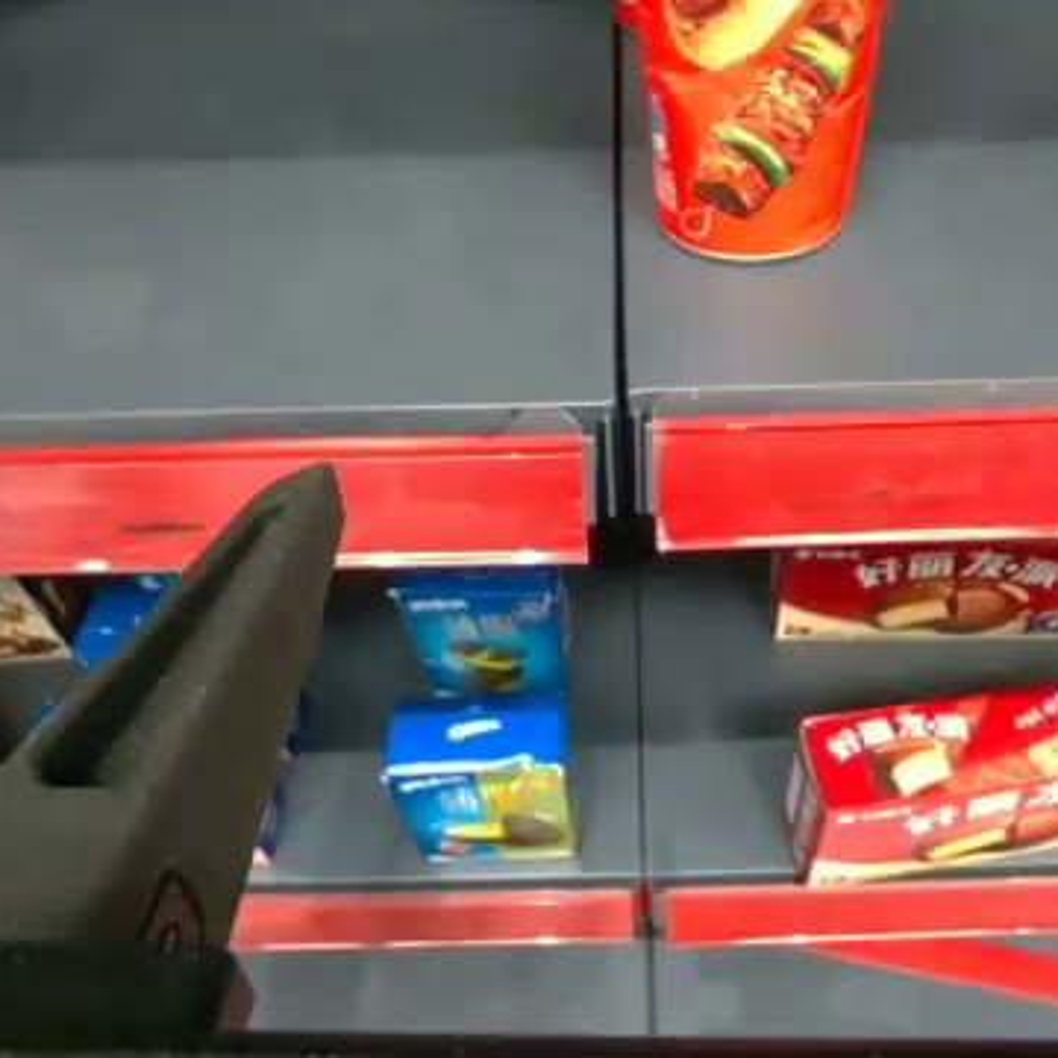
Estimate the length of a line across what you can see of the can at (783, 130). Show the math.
Real size ≈ 7.4 cm
Opposite edges: (650, 130), (862, 130)
Size in pixels = 862 − 650 = 212 px
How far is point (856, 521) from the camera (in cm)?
34.0
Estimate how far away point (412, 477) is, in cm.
30.3
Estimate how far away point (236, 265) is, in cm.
33.8
